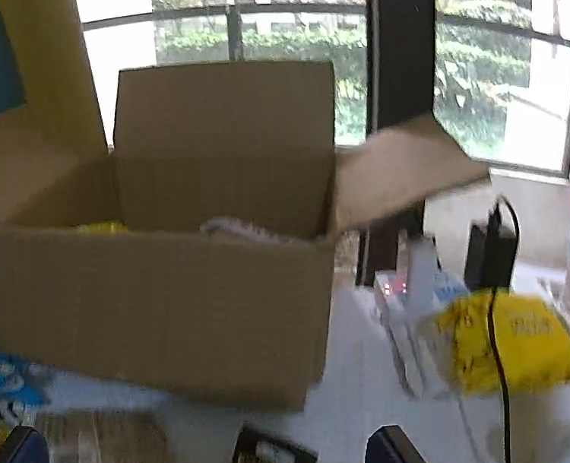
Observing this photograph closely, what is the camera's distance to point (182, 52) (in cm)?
190.9

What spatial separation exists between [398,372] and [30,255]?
315 mm

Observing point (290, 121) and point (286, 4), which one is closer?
point (290, 121)

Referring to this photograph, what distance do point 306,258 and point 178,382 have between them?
0.127m

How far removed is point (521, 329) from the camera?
32.1cm

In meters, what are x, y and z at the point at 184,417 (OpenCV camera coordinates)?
(-0.074, 0.138, 0.325)

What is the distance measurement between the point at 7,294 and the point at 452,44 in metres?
2.021

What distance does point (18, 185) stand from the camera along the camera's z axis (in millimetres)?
387

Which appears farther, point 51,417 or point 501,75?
point 501,75

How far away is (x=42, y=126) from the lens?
1.563 feet

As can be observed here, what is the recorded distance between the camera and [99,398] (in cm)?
33.6

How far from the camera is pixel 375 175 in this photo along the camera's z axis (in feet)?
1.271

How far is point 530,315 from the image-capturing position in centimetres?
33.9

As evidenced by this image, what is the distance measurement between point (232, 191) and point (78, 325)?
270 mm

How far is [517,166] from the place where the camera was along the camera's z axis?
2021mm

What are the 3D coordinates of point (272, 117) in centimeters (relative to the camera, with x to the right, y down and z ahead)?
(-1.2, -13.1, 53.0)

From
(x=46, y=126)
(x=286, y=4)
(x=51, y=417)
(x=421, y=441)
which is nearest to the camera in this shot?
(x=51, y=417)

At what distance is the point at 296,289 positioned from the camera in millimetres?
304

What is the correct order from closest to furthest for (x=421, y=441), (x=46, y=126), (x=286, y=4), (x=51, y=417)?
(x=51, y=417), (x=421, y=441), (x=46, y=126), (x=286, y=4)

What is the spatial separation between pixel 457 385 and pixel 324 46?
1.767 m

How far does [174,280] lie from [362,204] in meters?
0.145

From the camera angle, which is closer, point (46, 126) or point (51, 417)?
point (51, 417)

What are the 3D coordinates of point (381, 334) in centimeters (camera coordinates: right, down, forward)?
(9.3, 9.4, 43.0)
